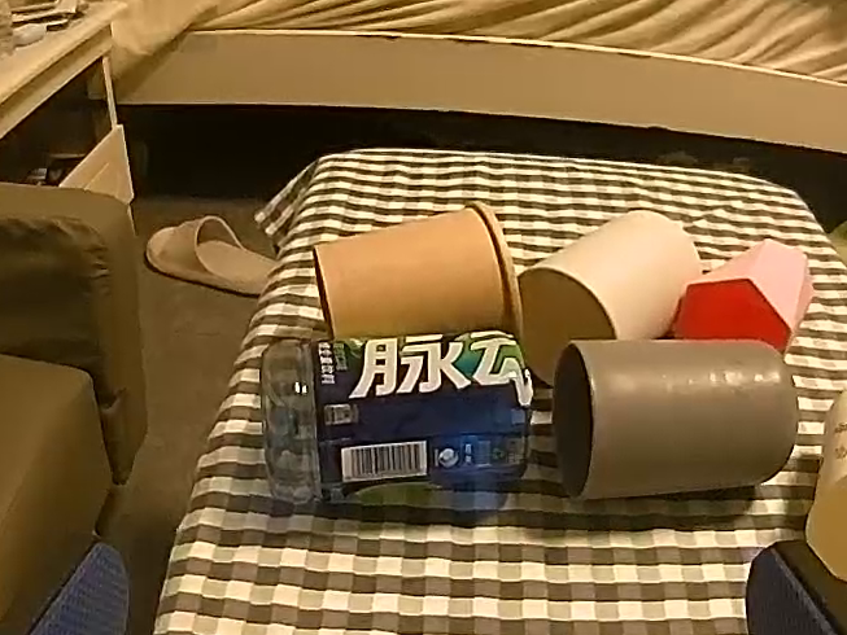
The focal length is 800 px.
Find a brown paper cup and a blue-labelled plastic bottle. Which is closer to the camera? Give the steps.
Brown paper cup: at (411, 272), depth ≈ 37.0 cm
Blue-labelled plastic bottle: at (393, 420), depth ≈ 31.3 cm
Compare the depths: 31.3 < 37.0
Closer: blue-labelled plastic bottle
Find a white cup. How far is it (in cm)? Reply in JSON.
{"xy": [615, 272], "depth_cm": 38.6}
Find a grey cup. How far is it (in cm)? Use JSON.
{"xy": [679, 414], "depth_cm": 31.7}
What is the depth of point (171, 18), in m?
1.272
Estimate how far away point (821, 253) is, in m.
0.536
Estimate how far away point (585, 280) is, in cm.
37.5
